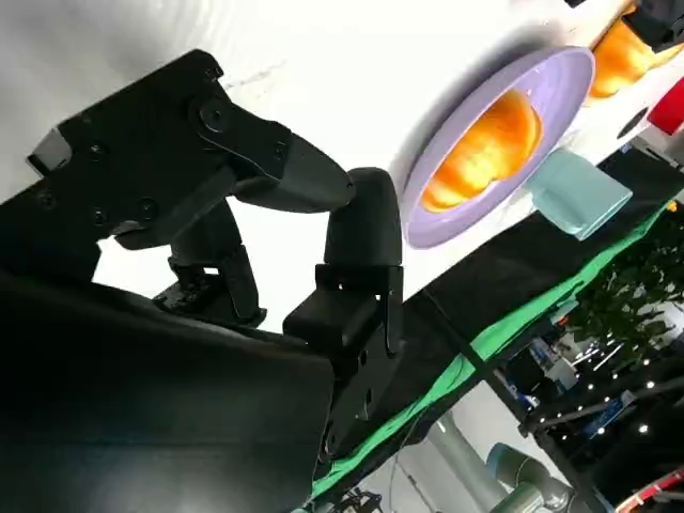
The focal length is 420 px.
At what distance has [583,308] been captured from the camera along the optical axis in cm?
380.4

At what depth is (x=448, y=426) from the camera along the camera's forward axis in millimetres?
1632

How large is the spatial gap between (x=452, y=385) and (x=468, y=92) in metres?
0.802

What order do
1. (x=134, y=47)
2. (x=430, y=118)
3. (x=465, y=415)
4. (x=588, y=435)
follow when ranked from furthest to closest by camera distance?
(x=588, y=435), (x=465, y=415), (x=430, y=118), (x=134, y=47)

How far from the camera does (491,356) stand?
3.356ft

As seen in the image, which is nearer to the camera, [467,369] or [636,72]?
[636,72]

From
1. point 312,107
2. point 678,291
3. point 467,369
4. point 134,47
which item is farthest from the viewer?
point 678,291

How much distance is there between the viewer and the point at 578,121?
47.6 cm

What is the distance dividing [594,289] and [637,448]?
5.984 feet

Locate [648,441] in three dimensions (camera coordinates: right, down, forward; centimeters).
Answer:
(302.9, 180.1, 410.5)

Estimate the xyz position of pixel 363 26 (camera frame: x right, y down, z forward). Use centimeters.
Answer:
(1.0, -10.9, 19.3)

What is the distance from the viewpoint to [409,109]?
26.0 centimetres

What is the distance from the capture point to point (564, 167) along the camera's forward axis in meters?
0.489

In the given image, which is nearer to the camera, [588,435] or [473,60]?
[473,60]

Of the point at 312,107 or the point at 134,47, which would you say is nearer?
the point at 134,47

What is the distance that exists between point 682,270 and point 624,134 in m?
3.663

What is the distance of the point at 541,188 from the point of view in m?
0.496

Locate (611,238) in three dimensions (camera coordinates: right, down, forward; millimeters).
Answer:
(604, -49, 930)

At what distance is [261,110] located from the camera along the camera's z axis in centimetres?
19.4

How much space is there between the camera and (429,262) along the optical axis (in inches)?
20.78

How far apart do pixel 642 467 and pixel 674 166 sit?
4.486 meters

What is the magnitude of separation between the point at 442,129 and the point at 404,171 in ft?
0.146

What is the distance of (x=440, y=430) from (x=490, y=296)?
932 mm
